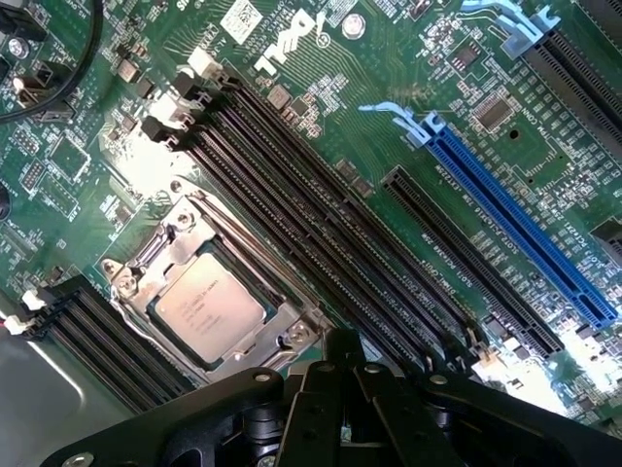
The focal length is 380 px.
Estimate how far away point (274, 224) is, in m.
0.16
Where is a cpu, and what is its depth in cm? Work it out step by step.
Position in the image: (209, 308)
Endpoints: (176, 277), (240, 342)
Size in pixels = √((240 - 176)² + (342 - 277)²) = 91 px
True size ≈ 4.0 cm
Depth = focal length · true size / size in pixels = 380 · 4.0 / 91 = 16.7 cm
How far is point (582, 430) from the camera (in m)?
0.08
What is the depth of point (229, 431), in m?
0.10
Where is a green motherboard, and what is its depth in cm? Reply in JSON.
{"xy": [320, 89], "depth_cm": 14.1}
